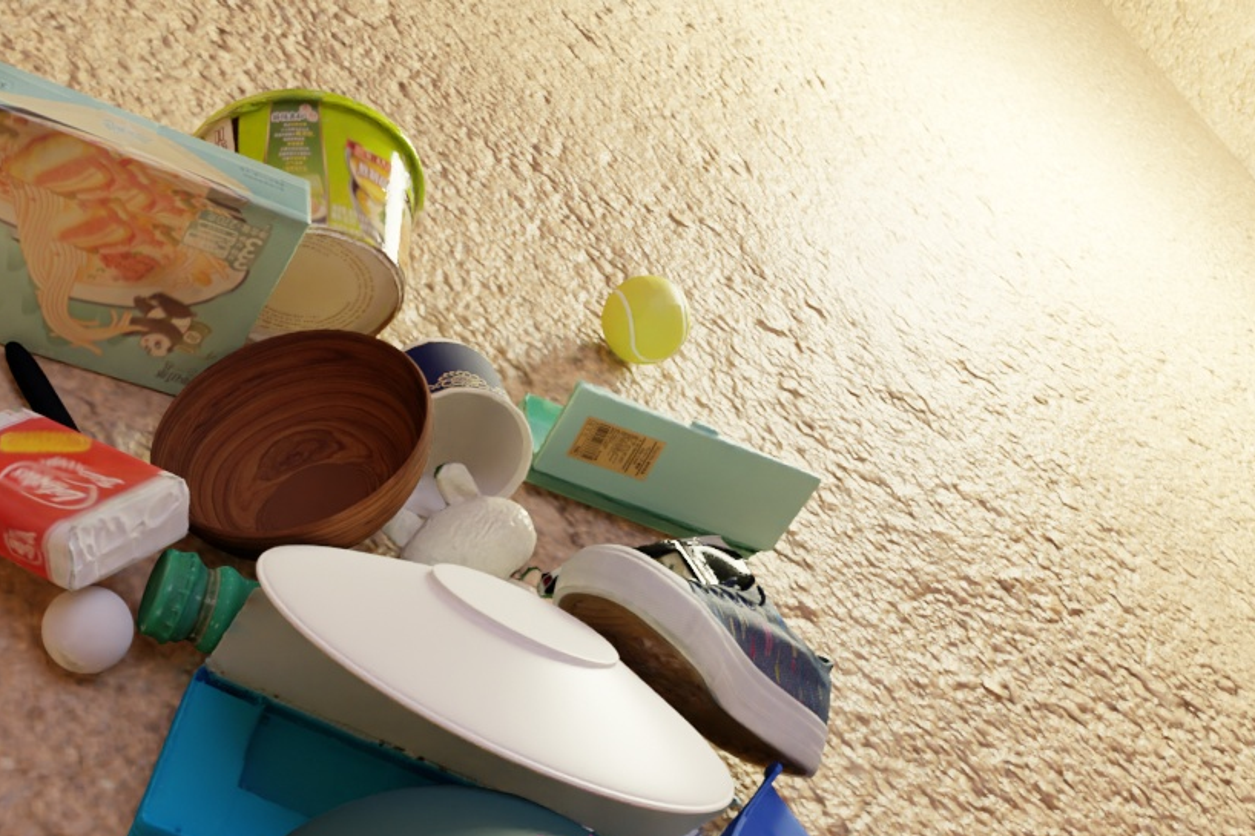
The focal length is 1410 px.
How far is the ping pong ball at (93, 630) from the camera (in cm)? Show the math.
Edge pixels: (40, 630), (135, 630)
Real size ≈ 4.3 cm
Apparent size = 135 - 40 = 95 px
Distance from the camera = focal length × real size / apparent size = 1410 × 4.3 / 95 = 63.8 cm
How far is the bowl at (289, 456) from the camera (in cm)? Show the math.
Edge pixels: (152, 442), (428, 442)
Real size ≈ 14.5 cm
Apparent size = 428 - 152 = 276 px
Distance from the camera = focal length × real size / apparent size = 1410 × 14.5 / 276 = 74.1 cm
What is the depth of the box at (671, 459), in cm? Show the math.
Edge pixels: (524, 409), (799, 512)
Real size ≈ 19.1 cm
Apparent size = √((799 - 524)² + (512 - 409)²) = 294 px
Distance from the camera = focal length × real size / apparent size = 1410 × 19.1 / 294 = 91.6 cm
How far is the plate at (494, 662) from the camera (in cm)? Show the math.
Edge pixels: (269, 550), (726, 803)
Real size ≈ 22.9 cm
Apparent size = √((726 - 269)² + (803 - 550)²) = 522 px
Distance from the camera = focal length × real size / apparent size = 1410 × 22.9 / 522 = 61.9 cm
